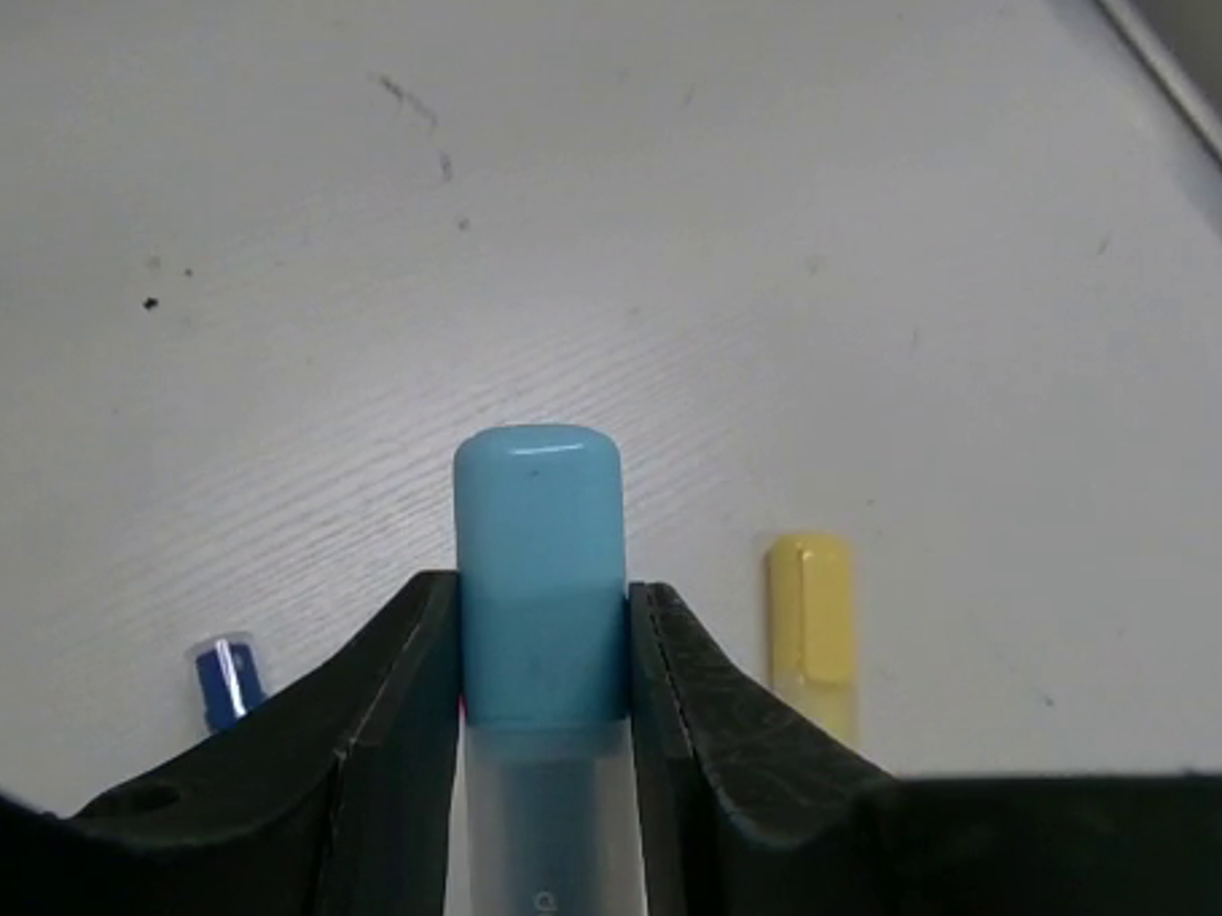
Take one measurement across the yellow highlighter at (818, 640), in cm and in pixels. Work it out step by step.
Actual span: about 2.4 cm
Edge pixels: (770, 642), (854, 639)
Apparent span = sqrt((854 - 770)^2 + (642 - 639)^2) = 84 px
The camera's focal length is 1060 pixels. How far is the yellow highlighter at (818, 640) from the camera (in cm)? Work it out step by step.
Depth = focal length * actual span / apparent span = 1060 * 2.4 / 84 = 30.3 cm
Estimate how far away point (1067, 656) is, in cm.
32.9
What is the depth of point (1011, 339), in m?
0.362
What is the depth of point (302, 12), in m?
0.344
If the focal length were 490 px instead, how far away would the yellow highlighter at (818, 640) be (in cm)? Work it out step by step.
Depth = focal length * actual span / apparent span = 490 * 2.4 / 84 = 14.0 cm
